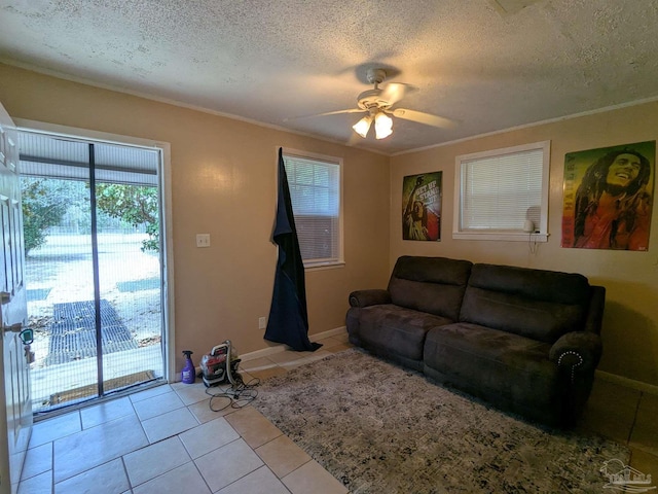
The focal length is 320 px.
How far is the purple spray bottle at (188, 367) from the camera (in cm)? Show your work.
Edges: (188, 350), (188, 384)
Physical size ≈ 29.5 cm
Size in the image = 384 - 350 = 34 px
Depth = focal length * physical size / size in the image = 320 * 29.5 / 34 = 277.6 cm
